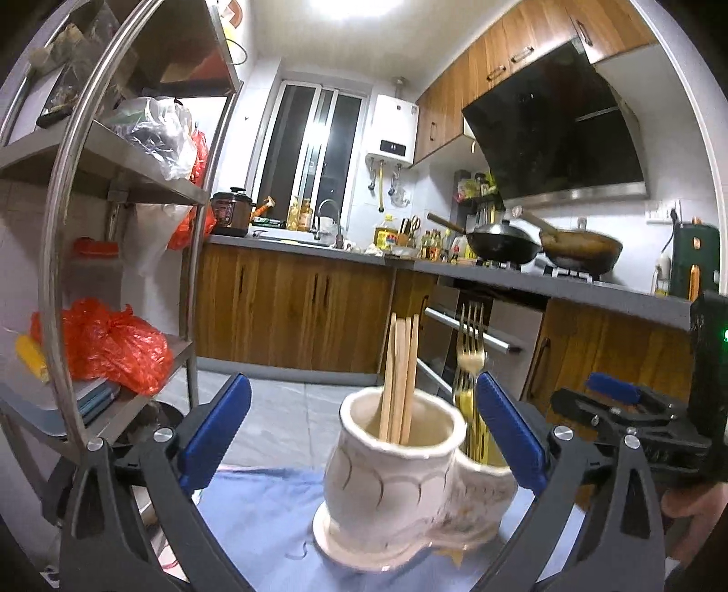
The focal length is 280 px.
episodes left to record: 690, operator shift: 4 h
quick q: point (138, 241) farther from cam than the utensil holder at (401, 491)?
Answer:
yes
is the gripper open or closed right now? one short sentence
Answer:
The gripper is open.
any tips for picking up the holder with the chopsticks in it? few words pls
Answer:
Keep it upright, grip gently
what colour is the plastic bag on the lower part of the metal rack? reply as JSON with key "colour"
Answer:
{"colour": "red"}
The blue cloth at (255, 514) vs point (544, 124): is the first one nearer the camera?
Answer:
yes
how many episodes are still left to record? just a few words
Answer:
690 episodes
